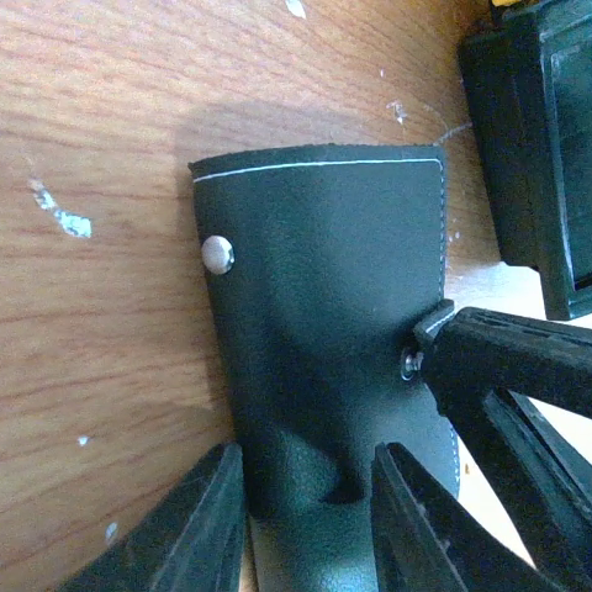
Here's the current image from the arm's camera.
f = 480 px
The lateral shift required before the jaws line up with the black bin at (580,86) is 8.5 cm right.
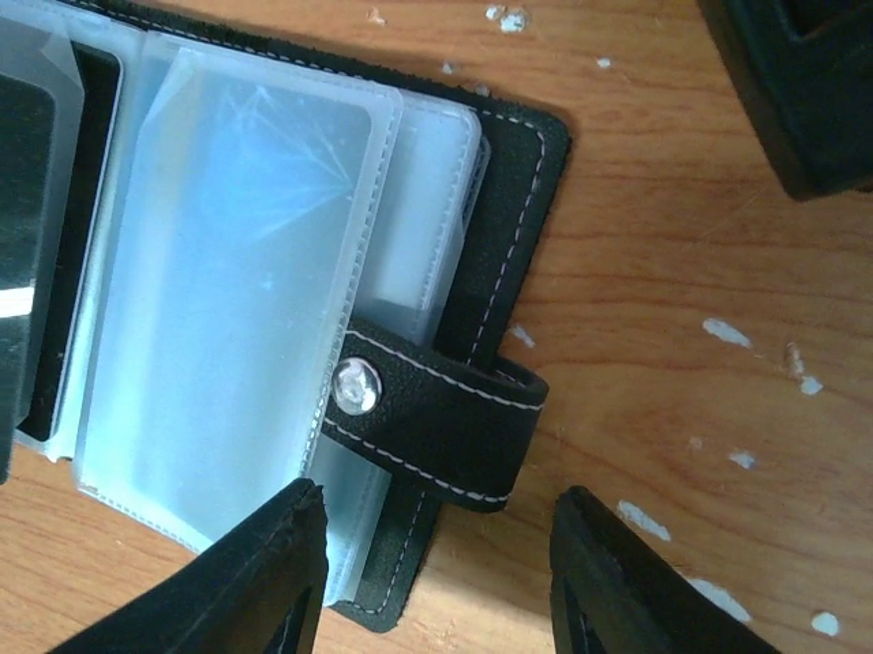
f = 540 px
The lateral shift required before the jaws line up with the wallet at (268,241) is 3.1 cm left.
